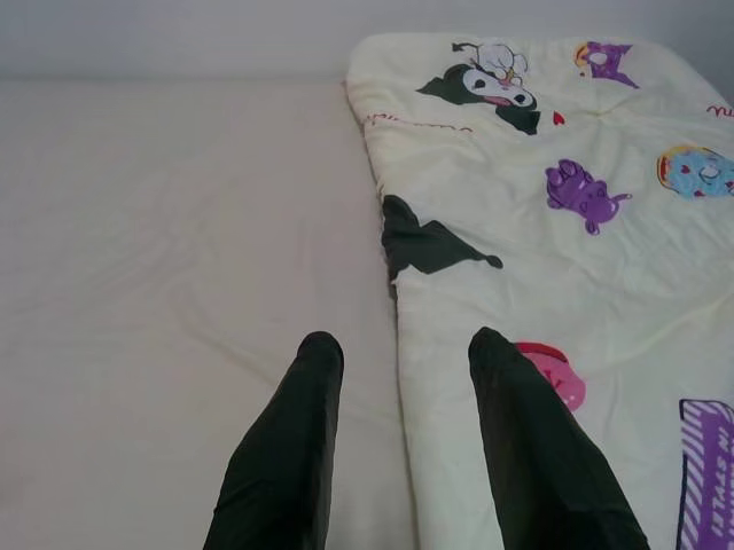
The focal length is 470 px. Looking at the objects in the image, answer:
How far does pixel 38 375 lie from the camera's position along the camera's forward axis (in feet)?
1.380

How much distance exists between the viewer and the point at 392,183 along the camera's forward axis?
543 mm

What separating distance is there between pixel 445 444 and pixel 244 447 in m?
0.337

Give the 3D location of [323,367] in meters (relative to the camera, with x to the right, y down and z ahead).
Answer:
(-0.009, 0.018, 0.091)

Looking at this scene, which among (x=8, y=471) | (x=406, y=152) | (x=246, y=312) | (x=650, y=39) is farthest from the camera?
(x=650, y=39)

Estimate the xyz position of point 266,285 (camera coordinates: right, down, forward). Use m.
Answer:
(-0.112, 0.011, 0.504)

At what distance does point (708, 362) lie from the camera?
14.83 inches

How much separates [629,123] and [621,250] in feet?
1.006

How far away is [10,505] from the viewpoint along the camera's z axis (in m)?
0.343

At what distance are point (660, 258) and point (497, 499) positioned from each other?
50.0 cm

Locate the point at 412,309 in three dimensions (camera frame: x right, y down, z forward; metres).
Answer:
(0.038, 0.032, 0.424)

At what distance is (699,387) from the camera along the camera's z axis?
1.227 ft

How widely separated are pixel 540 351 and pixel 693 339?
134 mm

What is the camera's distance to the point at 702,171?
1.973 ft

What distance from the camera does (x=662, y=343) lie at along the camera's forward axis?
0.397 metres

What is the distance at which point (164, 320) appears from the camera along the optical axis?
47.0 centimetres

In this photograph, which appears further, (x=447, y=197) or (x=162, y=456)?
(x=447, y=197)

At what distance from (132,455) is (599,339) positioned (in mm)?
407

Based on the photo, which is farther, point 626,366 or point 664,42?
point 664,42

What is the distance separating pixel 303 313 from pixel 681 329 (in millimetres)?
350

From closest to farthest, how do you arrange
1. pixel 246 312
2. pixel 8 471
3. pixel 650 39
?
1. pixel 8 471
2. pixel 246 312
3. pixel 650 39

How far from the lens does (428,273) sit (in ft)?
1.473

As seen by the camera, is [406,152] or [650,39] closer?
[406,152]
